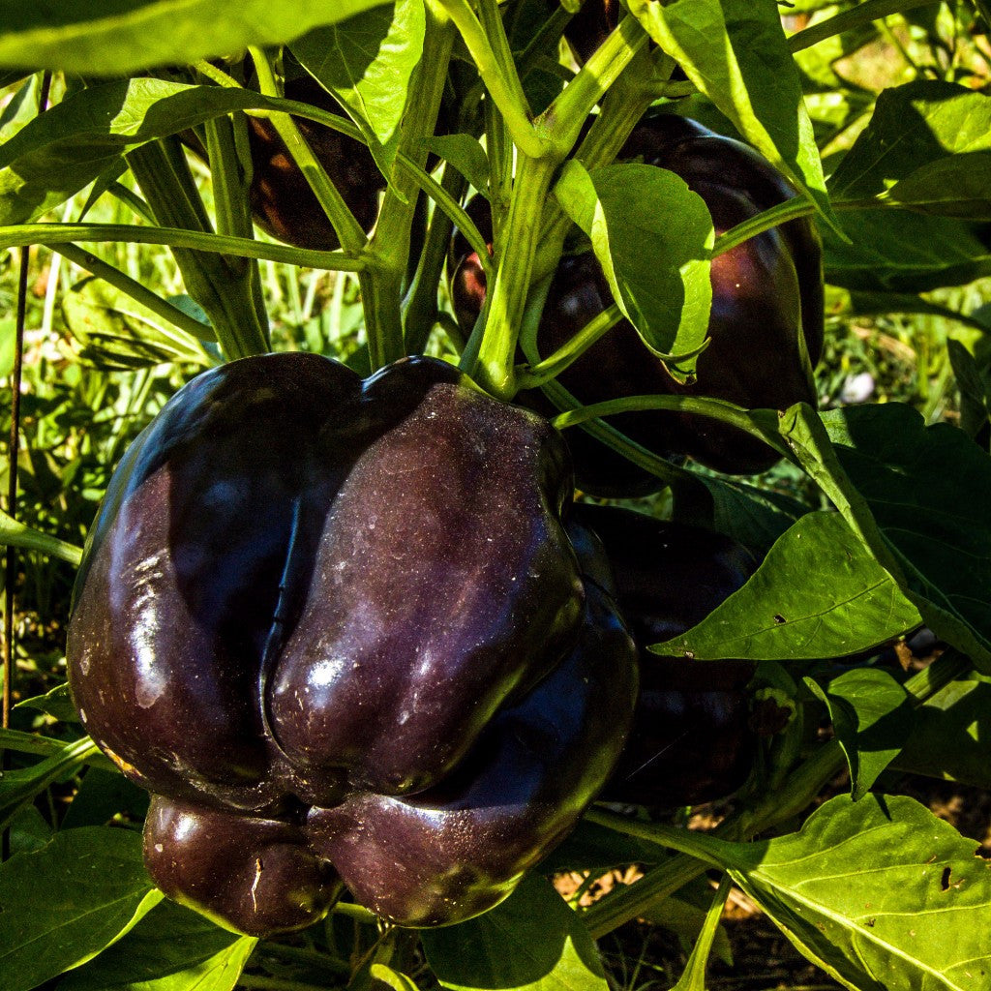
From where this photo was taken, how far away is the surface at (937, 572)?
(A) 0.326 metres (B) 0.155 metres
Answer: (A)
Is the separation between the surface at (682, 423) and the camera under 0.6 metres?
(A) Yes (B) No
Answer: (A)
